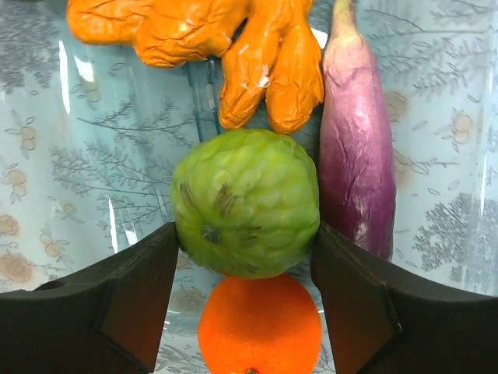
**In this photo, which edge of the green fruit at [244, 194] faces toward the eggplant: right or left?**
right

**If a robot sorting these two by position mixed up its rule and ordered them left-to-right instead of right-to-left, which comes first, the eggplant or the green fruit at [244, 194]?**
the green fruit

